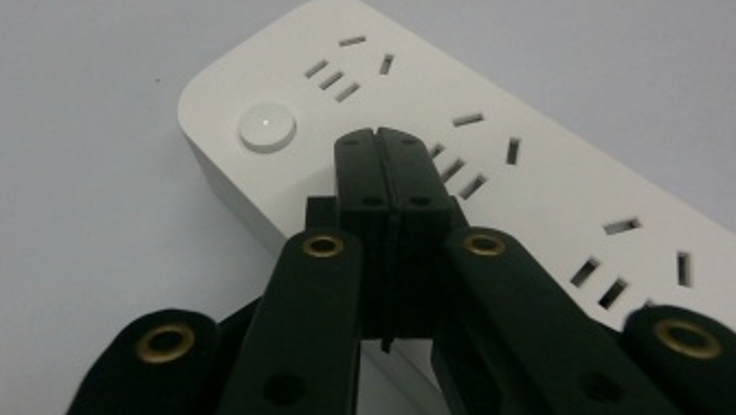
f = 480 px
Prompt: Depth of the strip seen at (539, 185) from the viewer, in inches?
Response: About 4.3 inches

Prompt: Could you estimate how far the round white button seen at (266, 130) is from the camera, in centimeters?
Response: About 11.8 centimeters

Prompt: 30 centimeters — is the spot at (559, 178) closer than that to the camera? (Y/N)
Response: Y

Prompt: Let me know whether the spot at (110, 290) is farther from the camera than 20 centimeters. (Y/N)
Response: N

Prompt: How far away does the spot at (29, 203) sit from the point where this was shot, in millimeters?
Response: About 150 millimeters

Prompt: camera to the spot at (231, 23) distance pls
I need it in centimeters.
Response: About 18.6 centimeters

